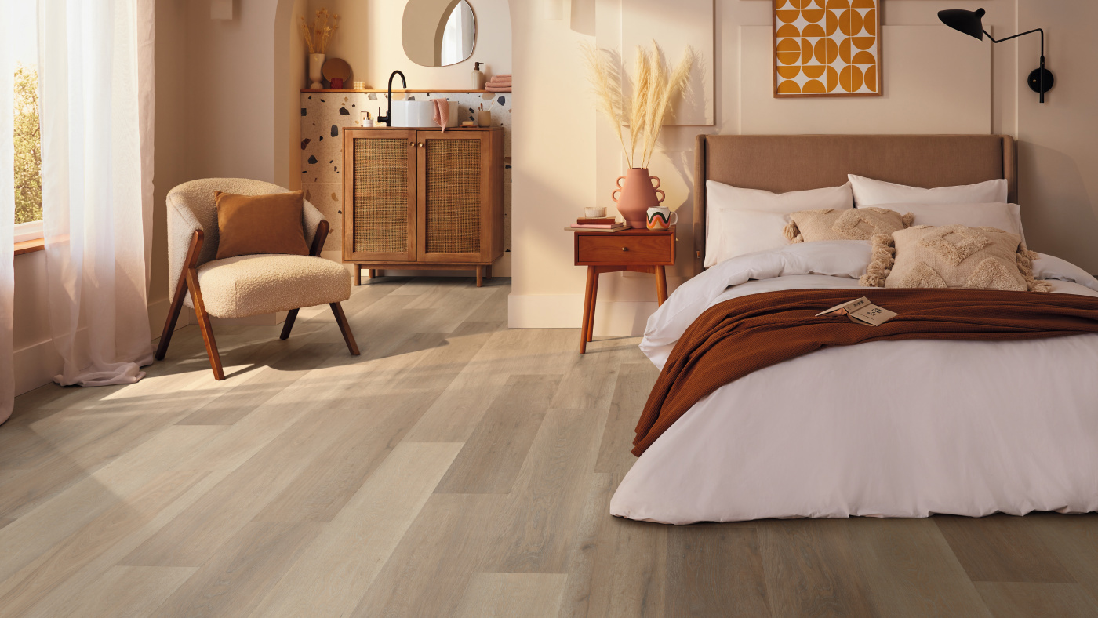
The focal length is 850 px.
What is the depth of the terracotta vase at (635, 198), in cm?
419.5
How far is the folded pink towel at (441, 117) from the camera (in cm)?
592.2
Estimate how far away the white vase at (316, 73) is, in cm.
619.1
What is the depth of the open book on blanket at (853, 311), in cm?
239.3
